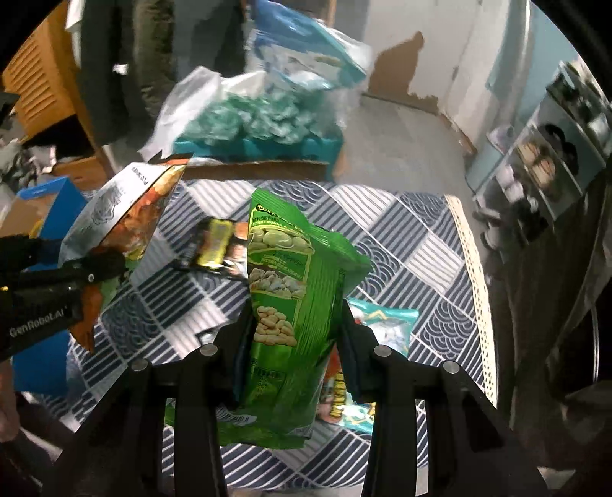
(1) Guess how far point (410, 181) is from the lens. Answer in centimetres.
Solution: 92 centimetres.
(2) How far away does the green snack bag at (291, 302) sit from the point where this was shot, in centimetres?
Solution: 10 centimetres.
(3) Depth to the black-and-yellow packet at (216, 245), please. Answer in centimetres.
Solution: 28 centimetres.
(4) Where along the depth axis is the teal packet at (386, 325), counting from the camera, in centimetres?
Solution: 25 centimetres.
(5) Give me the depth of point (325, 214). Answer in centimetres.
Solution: 32 centimetres.
